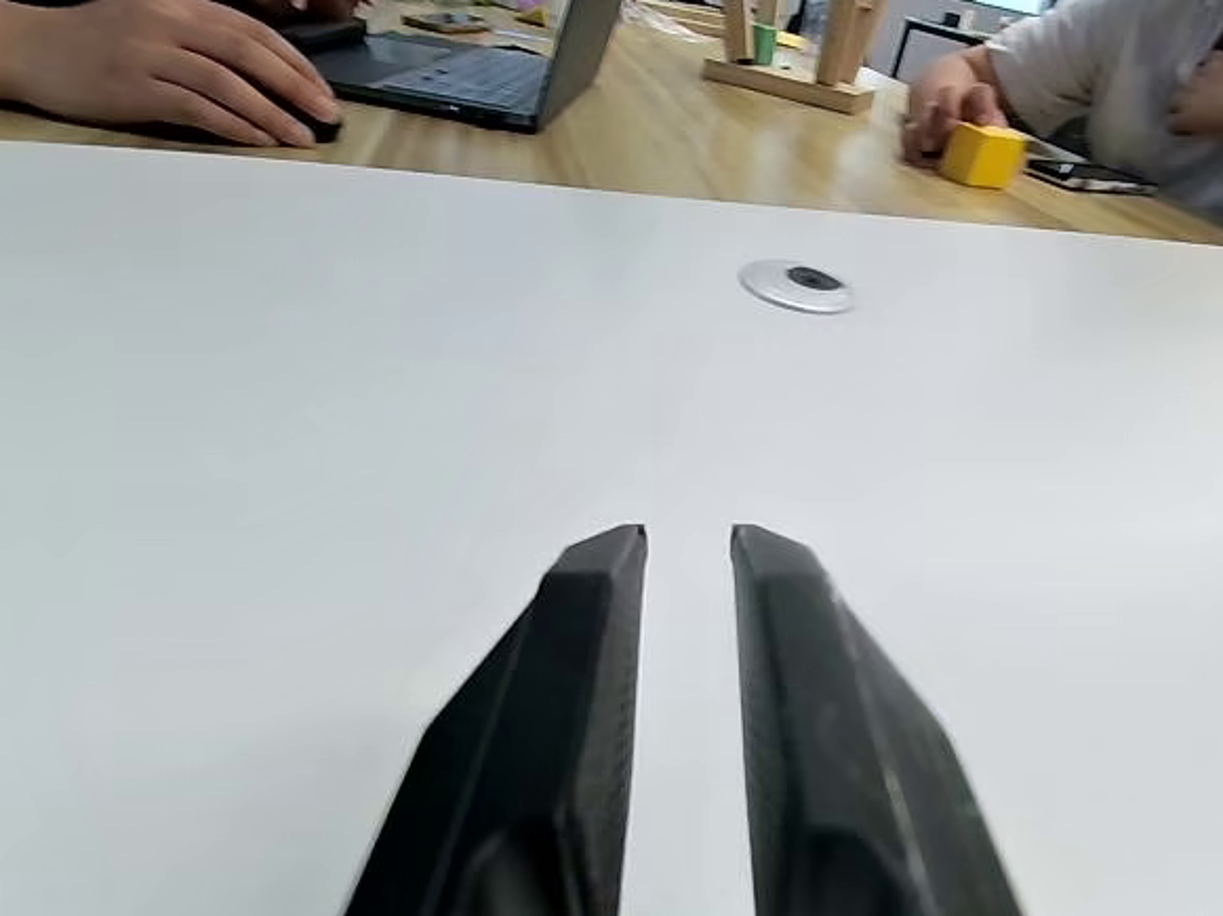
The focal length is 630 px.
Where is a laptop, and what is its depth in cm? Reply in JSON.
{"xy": [430, 87], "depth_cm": 46.2}
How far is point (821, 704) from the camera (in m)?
0.061
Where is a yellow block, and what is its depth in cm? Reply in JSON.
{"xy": [986, 154], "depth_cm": 55.2}
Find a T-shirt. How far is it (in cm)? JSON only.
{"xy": [1112, 53], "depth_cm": 68.5}
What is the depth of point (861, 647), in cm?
6.6
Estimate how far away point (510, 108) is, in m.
0.451
